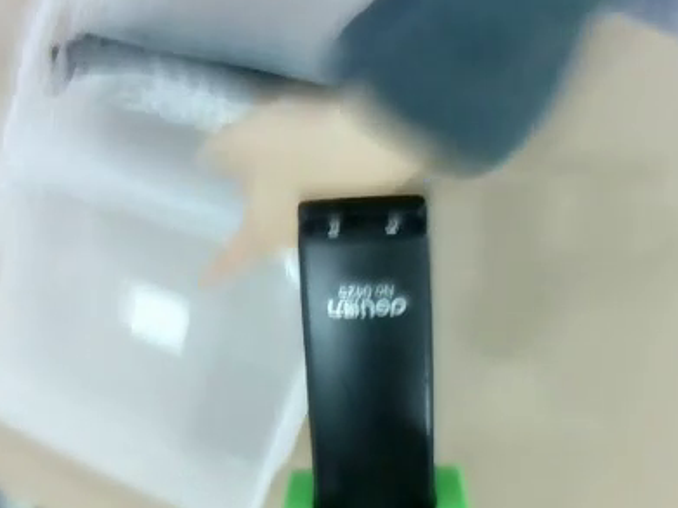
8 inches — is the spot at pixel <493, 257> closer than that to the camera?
no
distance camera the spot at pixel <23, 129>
17.3 inches
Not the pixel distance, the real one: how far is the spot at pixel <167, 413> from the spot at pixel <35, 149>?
9.5 inches
